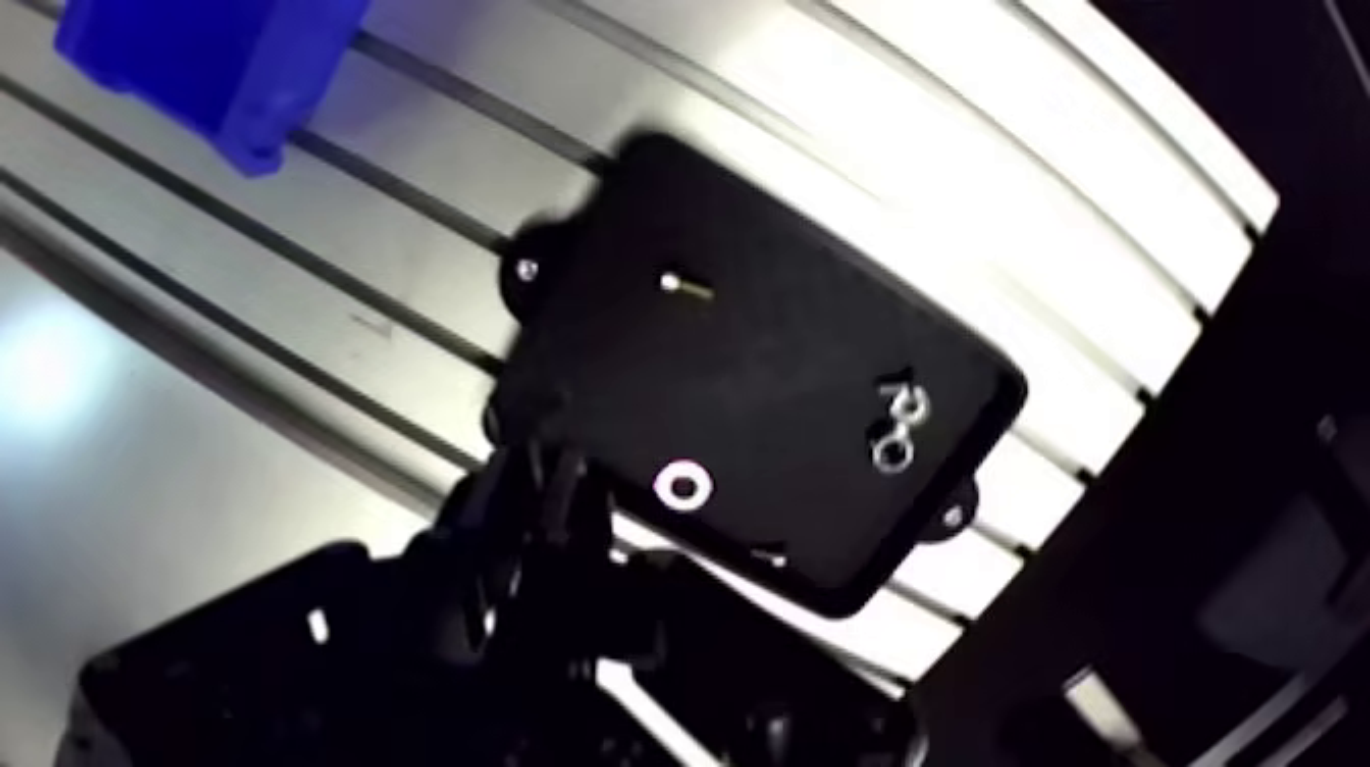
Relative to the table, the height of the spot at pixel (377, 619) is 23 cm.
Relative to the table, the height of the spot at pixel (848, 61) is 0 cm.
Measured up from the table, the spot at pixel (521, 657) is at 24 cm.
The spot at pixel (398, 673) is 25 cm above the table.
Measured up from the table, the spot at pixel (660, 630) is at 22 cm.
